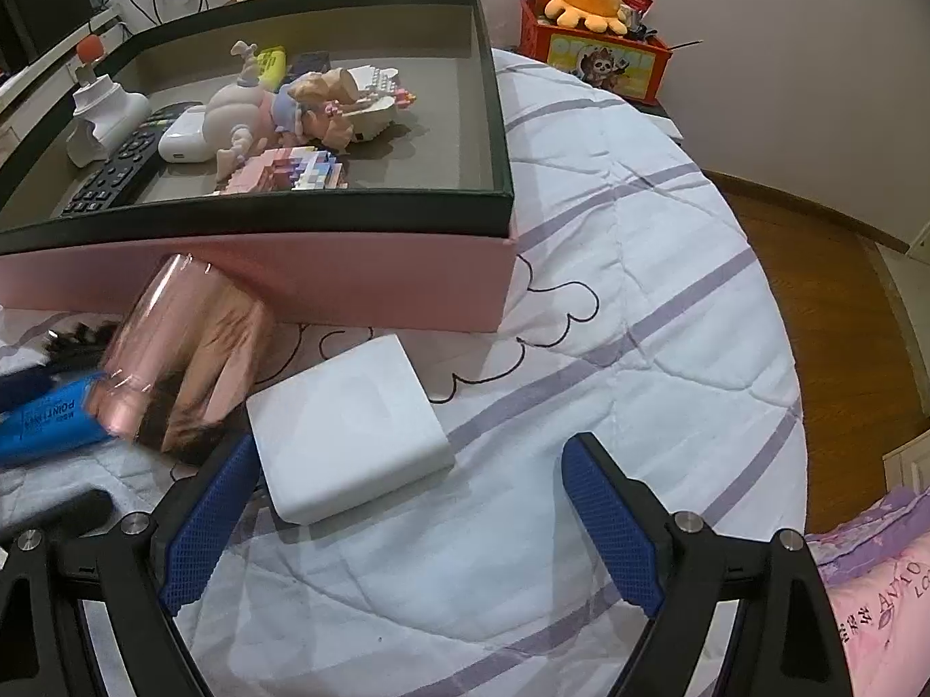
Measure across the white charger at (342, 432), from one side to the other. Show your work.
Real size: about 3.9 cm
Opposite edges: (313, 366), (371, 498)
Apparent size = sqrt((371 - 313)^2 + (498 - 366)^2) = 144 px
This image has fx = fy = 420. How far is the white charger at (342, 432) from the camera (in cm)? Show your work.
Depth = focal length * real size / apparent size = 420 * 3.9 / 144 = 11.4 cm
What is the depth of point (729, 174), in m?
1.127
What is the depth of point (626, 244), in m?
0.155
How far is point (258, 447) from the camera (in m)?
0.105
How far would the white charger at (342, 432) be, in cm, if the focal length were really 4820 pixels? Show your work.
Depth = focal length * real size / apparent size = 4820 * 3.9 / 144 = 130.5 cm
